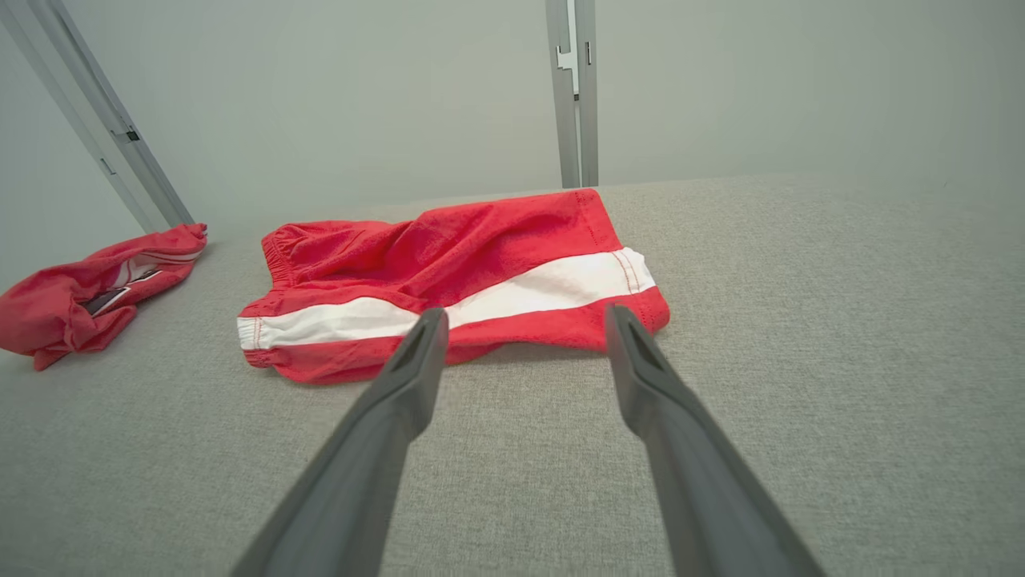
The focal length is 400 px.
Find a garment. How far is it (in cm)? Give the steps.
Location: (517, 261)
Endpoints: (241, 312), (644, 264)
Apparent span = √((644 − 241)² + (312 − 264)²) = 406 px
Real span ≈ 29.0 cm
Depth = focal length × real span ÷ apparent span = 400 × 29.0 ÷ 406 = 28.6 cm
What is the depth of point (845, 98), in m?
0.650
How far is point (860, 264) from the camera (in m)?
0.293
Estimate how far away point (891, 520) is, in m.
0.168
